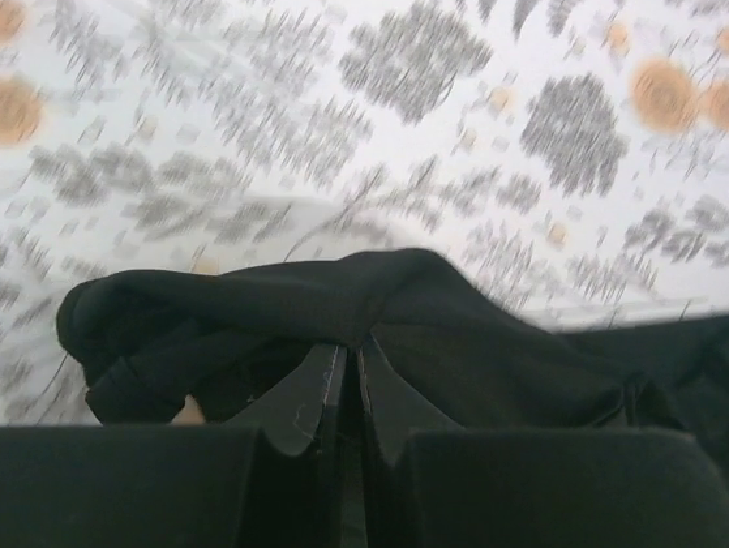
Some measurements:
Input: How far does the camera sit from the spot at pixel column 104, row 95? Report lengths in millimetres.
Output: 213
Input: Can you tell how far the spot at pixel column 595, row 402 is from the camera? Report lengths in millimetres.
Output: 227
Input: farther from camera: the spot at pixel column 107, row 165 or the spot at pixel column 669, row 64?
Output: spot at pixel column 669, row 64
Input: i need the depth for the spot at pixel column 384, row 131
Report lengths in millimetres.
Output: 239
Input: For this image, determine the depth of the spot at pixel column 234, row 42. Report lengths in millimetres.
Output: 227
